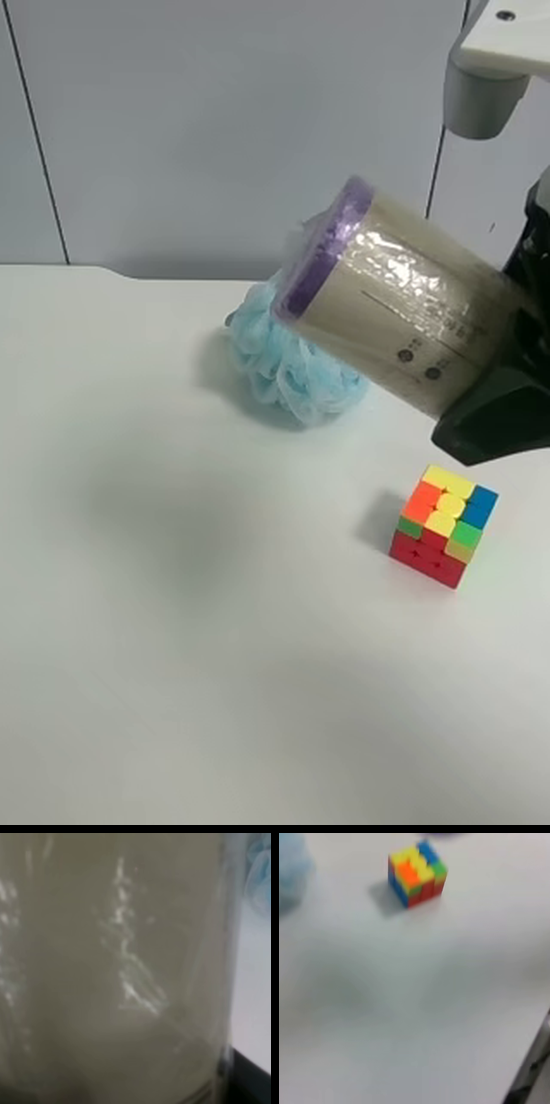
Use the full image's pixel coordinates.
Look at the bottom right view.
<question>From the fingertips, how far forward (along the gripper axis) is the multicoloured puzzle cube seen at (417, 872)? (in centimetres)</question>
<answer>40.3</answer>
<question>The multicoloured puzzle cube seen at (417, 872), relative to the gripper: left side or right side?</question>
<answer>right</answer>
